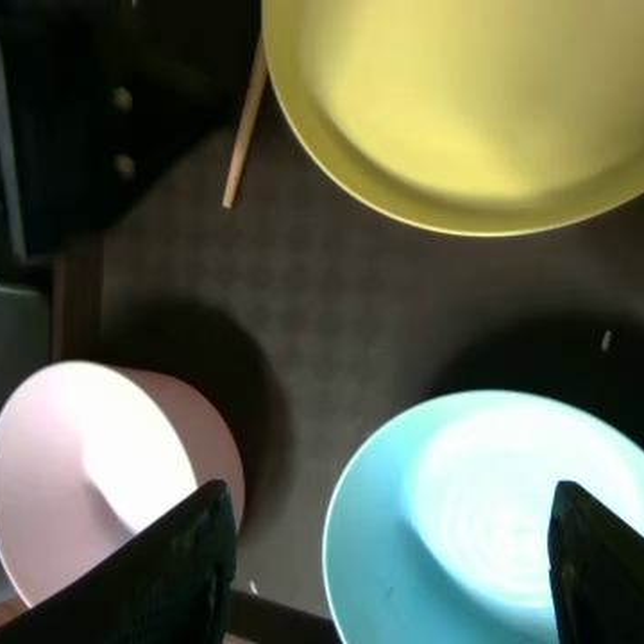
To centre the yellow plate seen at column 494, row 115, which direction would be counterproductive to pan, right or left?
left
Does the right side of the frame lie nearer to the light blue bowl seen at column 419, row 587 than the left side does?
yes
